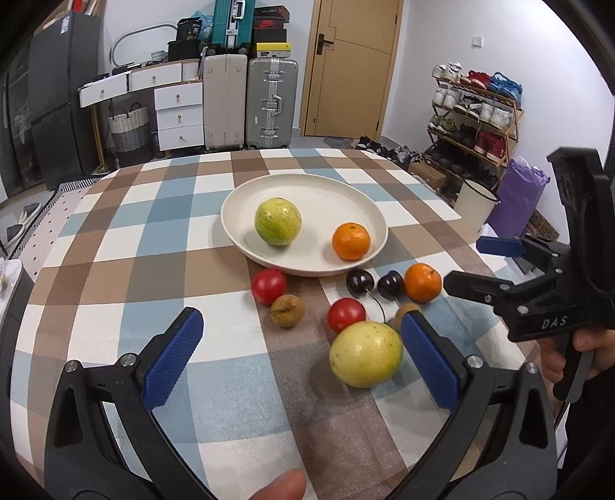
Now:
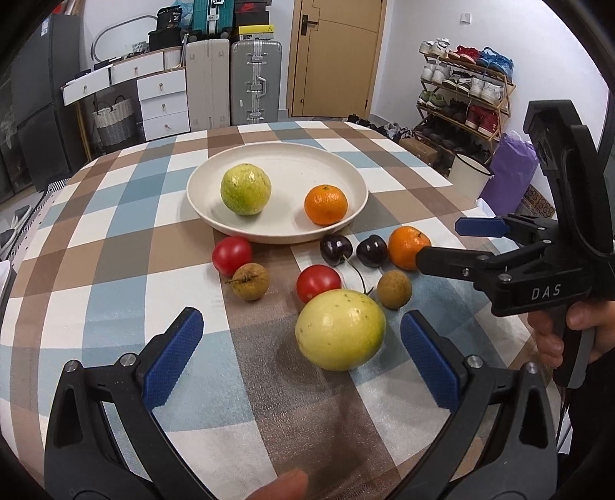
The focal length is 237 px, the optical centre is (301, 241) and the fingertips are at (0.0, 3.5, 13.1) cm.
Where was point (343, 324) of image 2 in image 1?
[373, 351]
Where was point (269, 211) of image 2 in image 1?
[297, 242]
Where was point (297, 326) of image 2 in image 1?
[332, 352]
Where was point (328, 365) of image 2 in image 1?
[356, 384]
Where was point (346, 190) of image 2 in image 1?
[368, 227]
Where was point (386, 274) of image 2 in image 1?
[403, 306]
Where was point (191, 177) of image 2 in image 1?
[224, 205]
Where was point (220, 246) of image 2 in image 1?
[258, 277]
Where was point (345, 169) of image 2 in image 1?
[367, 205]
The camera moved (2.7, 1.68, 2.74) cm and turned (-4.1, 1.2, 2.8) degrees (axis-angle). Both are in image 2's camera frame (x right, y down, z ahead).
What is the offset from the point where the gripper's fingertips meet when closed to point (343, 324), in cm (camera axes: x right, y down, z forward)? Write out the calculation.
Match in image 1: (373, 351)
Lens distortion: too large to triangulate
Depth by eye: about 12.7 cm
Right of the camera: about 2.4 cm
Down from the camera: about 4.7 cm
From the fingertips = (right, down, depth) - fingertips = (2.4, 4.7, 12.7) - (0.0, 3.5, 13.1) = (2.4, 1.2, -0.4) cm
Between the fingers? maybe
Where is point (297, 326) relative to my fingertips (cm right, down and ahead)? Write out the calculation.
Match in image 1: (332, 352)
Lens distortion: too large to triangulate
Depth by eye: about 14.3 cm
Right of the camera: about -0.2 cm
Down from the camera: about 5.4 cm
From the fingertips = (right, down, depth) - fingertips = (-0.2, 5.4, 14.3) - (0.0, 3.5, 13.1) = (-0.2, 1.9, 1.2) cm
Between the fingers? no
